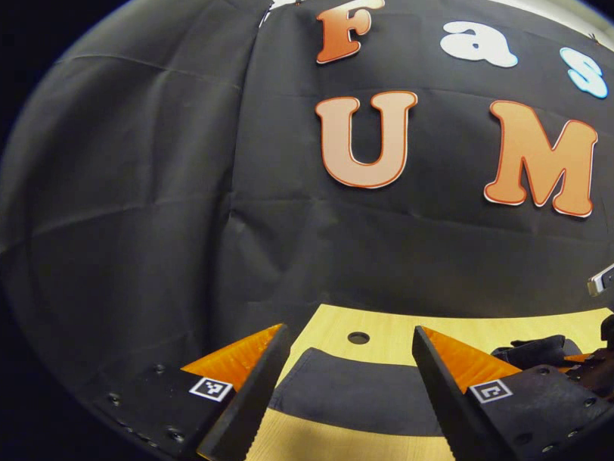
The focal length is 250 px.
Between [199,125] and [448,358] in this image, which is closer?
[448,358]

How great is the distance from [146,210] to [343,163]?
61.0 cm

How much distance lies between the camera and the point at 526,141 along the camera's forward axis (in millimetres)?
426

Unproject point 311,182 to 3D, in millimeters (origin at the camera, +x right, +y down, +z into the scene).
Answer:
(11, -178, 786)

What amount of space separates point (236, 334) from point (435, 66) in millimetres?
1261

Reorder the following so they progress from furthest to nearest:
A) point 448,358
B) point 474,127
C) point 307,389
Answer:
1. point 474,127
2. point 307,389
3. point 448,358

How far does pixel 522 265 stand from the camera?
19.32 inches

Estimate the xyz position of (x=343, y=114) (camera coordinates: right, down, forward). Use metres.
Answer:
(0.102, -0.420, 0.687)

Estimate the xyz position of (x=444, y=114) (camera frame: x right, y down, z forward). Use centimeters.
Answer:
(37.7, -38.4, 53.9)

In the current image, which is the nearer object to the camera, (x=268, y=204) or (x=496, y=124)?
(x=496, y=124)

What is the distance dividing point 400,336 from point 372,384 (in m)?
0.209

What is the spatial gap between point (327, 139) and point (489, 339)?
0.842 metres

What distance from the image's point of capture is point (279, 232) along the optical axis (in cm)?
83.5

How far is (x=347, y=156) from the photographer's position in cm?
71.5

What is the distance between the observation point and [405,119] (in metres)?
0.597

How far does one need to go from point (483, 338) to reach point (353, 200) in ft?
2.010

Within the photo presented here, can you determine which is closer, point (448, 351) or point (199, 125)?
point (448, 351)

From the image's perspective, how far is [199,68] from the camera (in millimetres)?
592

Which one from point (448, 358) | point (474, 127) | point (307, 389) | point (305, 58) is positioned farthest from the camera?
point (305, 58)

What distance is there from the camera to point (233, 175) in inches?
33.21

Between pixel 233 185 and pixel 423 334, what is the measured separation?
0.845m

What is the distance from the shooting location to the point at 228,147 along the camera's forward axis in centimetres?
79.4

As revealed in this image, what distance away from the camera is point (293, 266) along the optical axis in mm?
843
